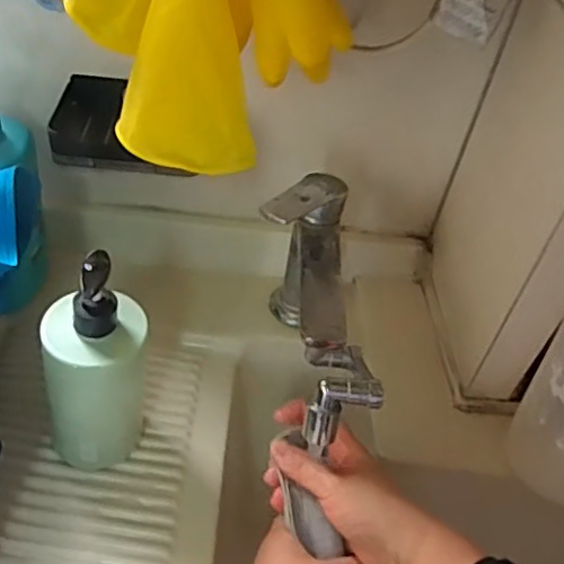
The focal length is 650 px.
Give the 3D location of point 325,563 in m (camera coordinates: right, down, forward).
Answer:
(0.028, 0.187, 0.454)

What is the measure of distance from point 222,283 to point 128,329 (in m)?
0.24

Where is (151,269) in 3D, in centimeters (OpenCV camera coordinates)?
(-13.9, -1.4, 68.8)

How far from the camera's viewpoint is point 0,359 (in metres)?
0.59

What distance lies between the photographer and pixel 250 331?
25.55 inches

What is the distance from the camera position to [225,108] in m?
0.39

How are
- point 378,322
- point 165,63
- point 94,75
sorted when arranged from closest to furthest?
point 165,63, point 94,75, point 378,322

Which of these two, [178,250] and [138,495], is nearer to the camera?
[138,495]

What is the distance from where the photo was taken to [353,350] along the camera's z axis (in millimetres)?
515

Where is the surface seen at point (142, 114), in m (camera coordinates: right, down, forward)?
(-0.086, -0.103, 0.392)

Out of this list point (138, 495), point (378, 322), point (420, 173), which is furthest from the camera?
point (378, 322)

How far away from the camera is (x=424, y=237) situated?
0.71 m

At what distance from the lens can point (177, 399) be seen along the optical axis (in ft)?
1.93

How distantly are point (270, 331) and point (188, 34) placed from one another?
1.139 ft

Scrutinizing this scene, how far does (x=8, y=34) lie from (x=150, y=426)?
0.37m

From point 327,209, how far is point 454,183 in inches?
6.00

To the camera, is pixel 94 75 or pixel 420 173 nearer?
pixel 94 75

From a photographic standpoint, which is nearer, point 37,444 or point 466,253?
point 37,444

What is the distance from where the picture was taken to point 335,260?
54.8cm

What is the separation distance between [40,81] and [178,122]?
26.2 centimetres

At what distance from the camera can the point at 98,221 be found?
0.67m

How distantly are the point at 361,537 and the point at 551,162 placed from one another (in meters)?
0.32

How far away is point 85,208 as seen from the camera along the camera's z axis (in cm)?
66.7
